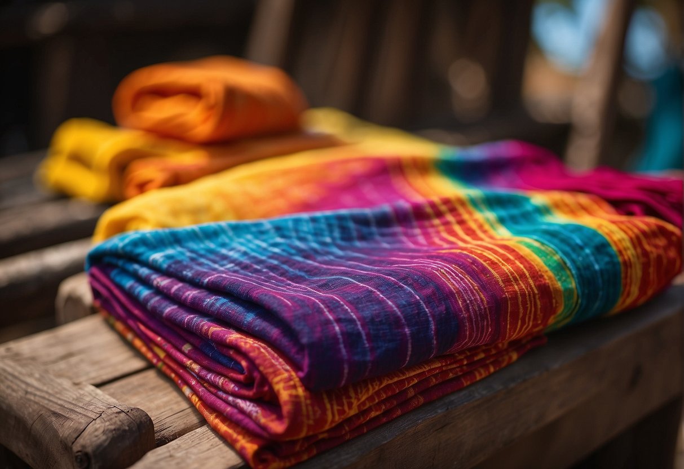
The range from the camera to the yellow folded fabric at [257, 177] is 83.6 cm.
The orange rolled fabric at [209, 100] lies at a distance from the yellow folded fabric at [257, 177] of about 11.1 cm.
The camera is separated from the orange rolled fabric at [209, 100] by 89.7 cm.
